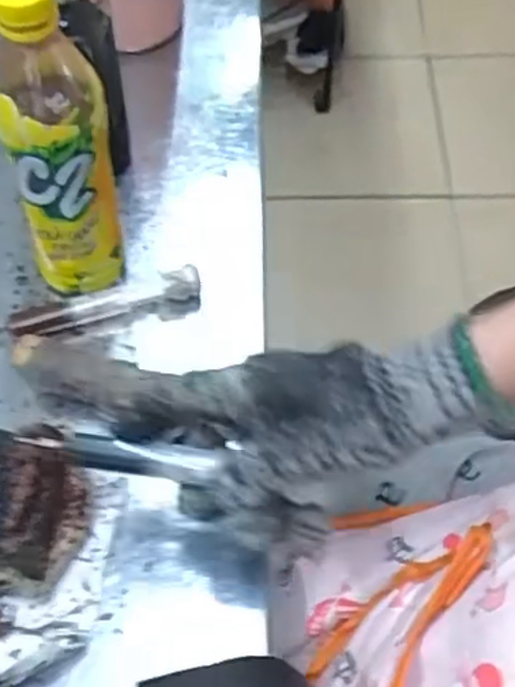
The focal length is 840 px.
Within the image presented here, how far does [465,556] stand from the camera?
39.6 centimetres

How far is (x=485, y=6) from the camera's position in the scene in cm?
179.3

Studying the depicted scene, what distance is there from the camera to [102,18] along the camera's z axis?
552 millimetres

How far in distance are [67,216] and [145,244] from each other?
0.103m

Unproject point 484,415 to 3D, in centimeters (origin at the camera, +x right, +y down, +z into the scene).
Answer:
(10.4, 3.4, 39.2)

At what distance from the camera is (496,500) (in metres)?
0.440

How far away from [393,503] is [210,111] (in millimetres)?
356

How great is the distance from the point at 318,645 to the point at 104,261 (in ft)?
0.893

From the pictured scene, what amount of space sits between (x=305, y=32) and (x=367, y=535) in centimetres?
135.7

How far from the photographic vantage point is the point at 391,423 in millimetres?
387

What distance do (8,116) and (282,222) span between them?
42.49 inches

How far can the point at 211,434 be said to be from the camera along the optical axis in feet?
1.414

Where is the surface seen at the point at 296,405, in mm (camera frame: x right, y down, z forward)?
(18, 30, 404)

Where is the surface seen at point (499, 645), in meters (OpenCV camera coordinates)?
(0.095, 0.119, 0.332)

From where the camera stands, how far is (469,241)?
154.2 centimetres

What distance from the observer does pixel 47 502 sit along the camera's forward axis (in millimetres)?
416

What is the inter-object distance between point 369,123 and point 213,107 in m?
1.071

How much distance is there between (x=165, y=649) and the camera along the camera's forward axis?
533mm
